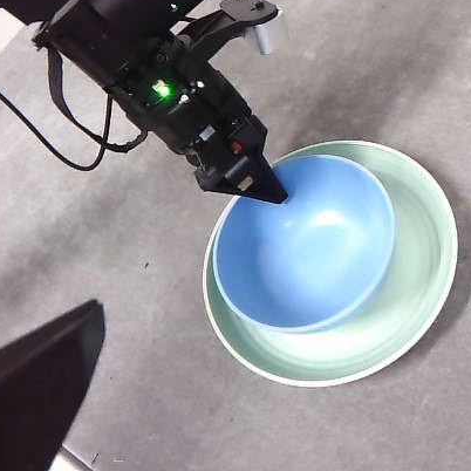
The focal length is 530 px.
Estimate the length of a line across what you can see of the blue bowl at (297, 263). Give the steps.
True size ≈ 13.3 cm
Edges: (230, 305), (381, 186)
Size in the image = √((381 − 230)² + (305 − 186)²) = 192 px
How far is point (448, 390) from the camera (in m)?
0.338
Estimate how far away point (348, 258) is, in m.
0.398
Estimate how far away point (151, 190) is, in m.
0.524
